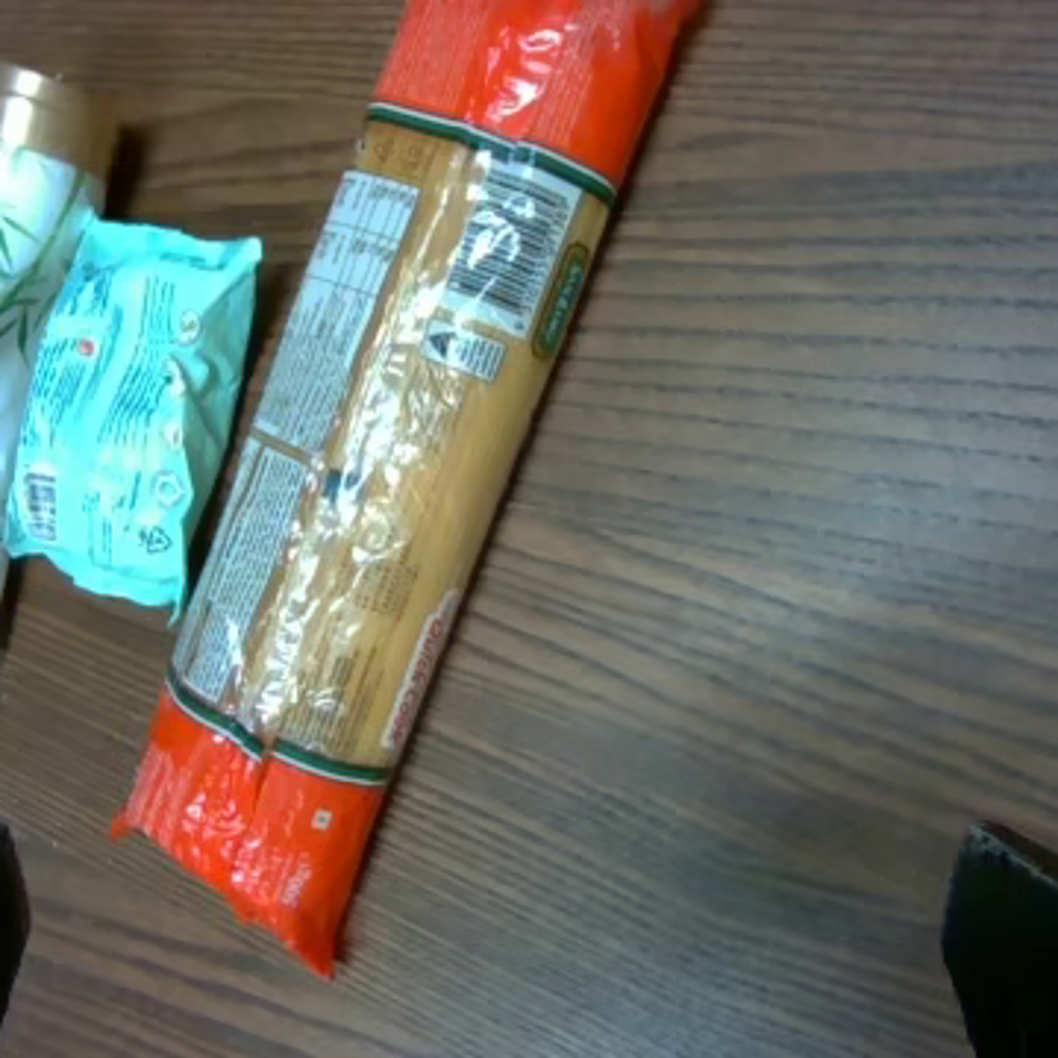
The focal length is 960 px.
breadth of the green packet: 7 cm
